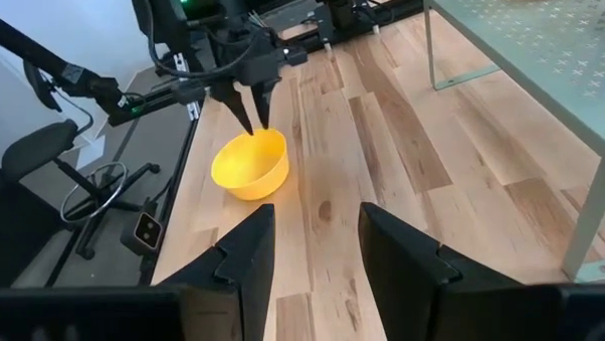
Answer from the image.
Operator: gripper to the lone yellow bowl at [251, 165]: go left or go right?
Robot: left
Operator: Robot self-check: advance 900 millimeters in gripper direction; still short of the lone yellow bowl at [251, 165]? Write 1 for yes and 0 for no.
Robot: 0
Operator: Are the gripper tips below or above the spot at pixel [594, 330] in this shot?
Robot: above
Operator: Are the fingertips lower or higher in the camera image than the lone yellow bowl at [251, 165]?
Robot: lower
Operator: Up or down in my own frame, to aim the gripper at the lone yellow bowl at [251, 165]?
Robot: down
